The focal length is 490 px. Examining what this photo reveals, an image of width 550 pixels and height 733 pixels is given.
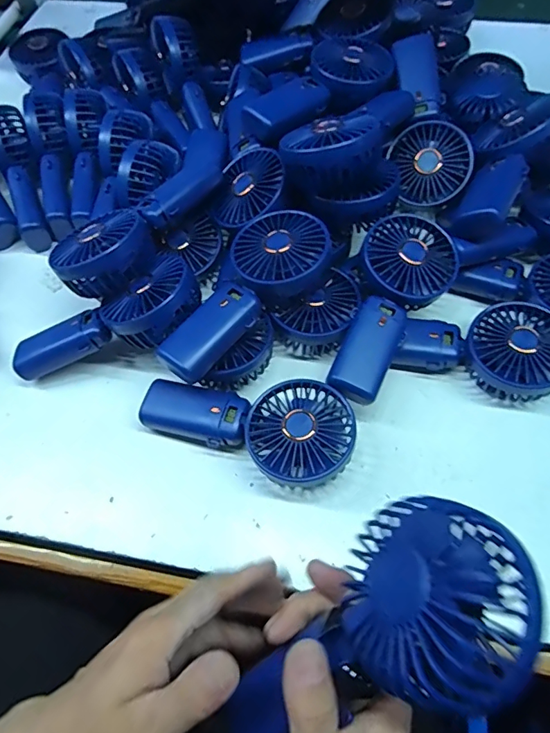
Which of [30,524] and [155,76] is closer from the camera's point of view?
[30,524]

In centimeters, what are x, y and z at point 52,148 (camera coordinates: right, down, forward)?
(-25.8, -25.2, 56.5)

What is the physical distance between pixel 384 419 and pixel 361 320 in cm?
9.2

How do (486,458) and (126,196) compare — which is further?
(126,196)

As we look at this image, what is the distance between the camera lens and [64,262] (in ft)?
1.32

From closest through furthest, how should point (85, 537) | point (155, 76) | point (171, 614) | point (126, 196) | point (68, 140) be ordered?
1. point (171, 614)
2. point (85, 537)
3. point (126, 196)
4. point (68, 140)
5. point (155, 76)

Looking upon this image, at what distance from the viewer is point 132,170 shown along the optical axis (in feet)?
1.63

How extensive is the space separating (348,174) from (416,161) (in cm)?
13.2

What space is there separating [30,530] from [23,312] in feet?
0.77

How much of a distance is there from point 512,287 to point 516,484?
0.612 ft

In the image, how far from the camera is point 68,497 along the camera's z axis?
41.0 cm

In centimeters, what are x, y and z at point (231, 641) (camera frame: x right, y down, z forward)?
(-2.9, 18.3, 32.5)

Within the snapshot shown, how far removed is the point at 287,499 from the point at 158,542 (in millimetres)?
108

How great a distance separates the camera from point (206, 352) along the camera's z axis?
394 mm

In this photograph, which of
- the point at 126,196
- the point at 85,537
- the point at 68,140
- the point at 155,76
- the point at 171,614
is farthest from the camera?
the point at 155,76

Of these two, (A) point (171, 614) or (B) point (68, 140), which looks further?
(B) point (68, 140)

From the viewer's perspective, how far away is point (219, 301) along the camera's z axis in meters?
0.41

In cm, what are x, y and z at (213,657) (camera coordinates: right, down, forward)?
(-3.1, 14.4, 24.2)

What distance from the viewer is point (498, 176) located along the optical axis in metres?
0.46

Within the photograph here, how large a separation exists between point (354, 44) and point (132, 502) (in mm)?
520

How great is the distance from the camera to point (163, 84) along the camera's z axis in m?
0.62

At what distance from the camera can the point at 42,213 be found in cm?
52.6

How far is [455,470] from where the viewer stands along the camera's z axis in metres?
0.41
